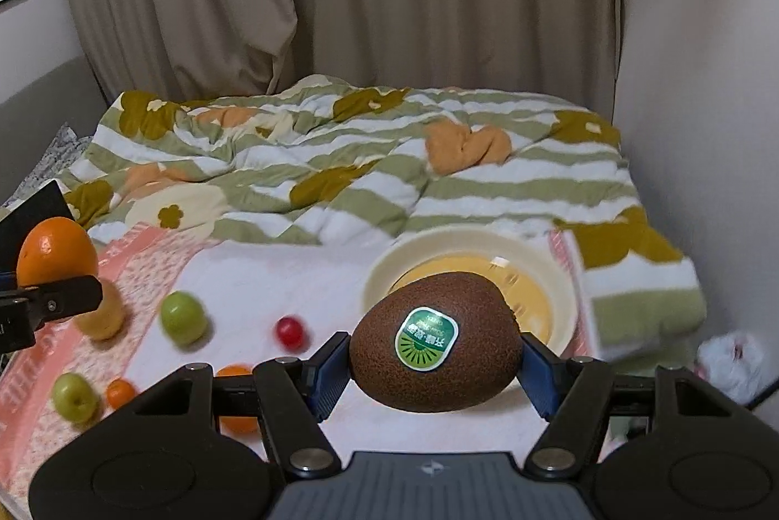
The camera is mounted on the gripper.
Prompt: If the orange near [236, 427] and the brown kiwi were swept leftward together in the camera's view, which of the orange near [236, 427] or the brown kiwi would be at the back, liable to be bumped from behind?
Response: The brown kiwi

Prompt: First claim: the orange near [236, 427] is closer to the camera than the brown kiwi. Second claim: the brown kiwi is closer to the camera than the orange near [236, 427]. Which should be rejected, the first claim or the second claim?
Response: The first claim

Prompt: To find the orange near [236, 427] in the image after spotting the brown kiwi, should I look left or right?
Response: Left

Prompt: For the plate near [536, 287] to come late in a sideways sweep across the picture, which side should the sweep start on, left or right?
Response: Left

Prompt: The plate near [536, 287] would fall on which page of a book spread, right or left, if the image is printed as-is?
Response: Right

